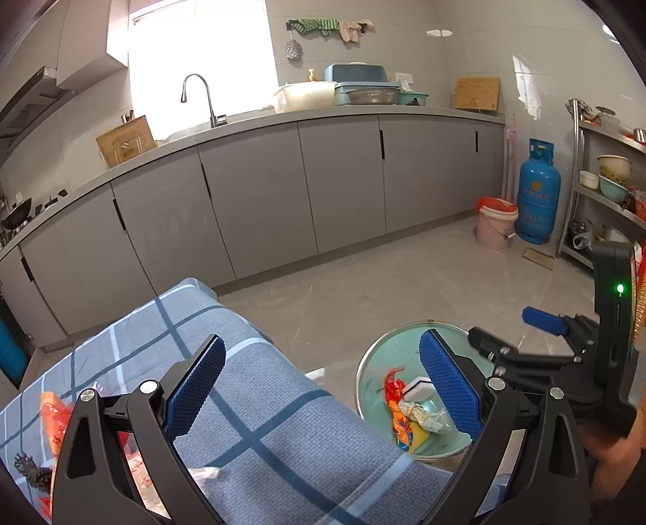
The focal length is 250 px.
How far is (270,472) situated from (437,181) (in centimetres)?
152.8

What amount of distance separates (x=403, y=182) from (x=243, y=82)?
1.133 meters

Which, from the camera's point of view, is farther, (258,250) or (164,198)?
(258,250)

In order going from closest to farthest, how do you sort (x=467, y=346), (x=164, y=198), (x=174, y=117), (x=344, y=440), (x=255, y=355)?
(x=344, y=440), (x=255, y=355), (x=467, y=346), (x=164, y=198), (x=174, y=117)

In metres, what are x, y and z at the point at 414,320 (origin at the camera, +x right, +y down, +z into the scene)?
(0.364, 0.214, 0.898)

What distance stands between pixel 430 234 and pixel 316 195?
2.590ft

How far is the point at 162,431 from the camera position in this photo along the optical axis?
0.046 m

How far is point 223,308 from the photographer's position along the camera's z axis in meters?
0.344

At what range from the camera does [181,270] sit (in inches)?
40.50

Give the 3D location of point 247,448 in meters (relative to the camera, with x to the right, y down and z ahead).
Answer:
(-0.061, 0.154, 0.162)

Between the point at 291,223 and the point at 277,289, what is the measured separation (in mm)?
322

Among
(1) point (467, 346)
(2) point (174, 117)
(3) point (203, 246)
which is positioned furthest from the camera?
(2) point (174, 117)

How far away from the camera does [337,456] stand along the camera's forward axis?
0.494ft

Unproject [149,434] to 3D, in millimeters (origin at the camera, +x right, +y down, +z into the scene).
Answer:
(-45, 45, 43)

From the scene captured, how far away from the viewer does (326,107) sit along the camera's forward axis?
914 mm

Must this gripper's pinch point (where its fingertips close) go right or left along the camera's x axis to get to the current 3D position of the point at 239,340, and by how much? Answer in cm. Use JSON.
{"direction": "left", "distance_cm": 9.5}

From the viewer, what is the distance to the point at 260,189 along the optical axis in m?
1.001

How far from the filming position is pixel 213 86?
1117 mm

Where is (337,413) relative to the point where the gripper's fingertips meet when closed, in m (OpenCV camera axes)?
(0.016, 0.094, 0.059)

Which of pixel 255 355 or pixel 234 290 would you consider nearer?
pixel 255 355

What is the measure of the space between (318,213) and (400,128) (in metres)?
0.612

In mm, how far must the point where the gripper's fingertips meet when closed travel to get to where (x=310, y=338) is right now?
815

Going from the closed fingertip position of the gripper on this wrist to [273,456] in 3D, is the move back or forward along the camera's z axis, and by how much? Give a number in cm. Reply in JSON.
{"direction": "forward", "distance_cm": 2.5}

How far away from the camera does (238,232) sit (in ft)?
3.459

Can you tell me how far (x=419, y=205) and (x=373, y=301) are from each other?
0.686 m

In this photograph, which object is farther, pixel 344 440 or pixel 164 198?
pixel 164 198

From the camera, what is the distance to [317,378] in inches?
29.68
